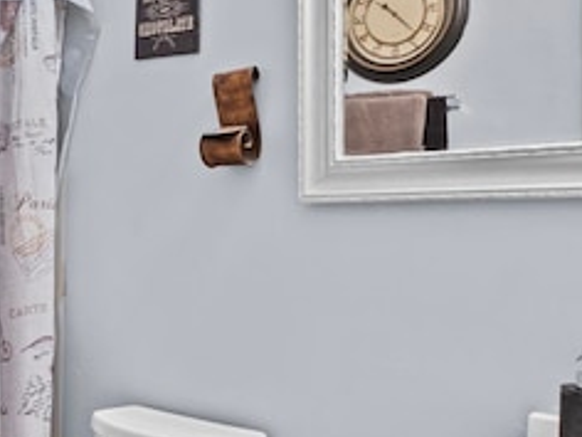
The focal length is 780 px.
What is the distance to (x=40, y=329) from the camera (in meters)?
1.92

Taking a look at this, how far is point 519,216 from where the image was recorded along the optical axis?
4.91ft

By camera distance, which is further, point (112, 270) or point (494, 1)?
point (112, 270)

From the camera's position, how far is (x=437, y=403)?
5.10ft

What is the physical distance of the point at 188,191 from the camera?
183cm

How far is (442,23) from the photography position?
1.58 m

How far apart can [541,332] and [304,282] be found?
1.46ft

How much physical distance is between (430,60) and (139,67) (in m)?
0.71

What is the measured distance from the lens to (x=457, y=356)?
5.06 feet

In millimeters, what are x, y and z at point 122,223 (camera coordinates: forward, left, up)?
(1930, 423, -12)

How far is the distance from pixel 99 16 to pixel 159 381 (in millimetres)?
943

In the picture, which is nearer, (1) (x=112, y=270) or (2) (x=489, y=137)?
(2) (x=489, y=137)

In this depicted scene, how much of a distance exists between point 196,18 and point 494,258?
84 cm

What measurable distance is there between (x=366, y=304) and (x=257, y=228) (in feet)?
0.94

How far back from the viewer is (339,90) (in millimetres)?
1638

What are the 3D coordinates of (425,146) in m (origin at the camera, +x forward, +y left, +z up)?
(1.57, -0.23, 0.13)

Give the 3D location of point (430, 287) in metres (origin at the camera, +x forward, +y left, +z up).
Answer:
(1.57, -0.24, -0.13)

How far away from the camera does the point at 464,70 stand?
156 centimetres

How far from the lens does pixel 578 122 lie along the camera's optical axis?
1.45 meters

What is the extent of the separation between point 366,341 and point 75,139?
0.93 m
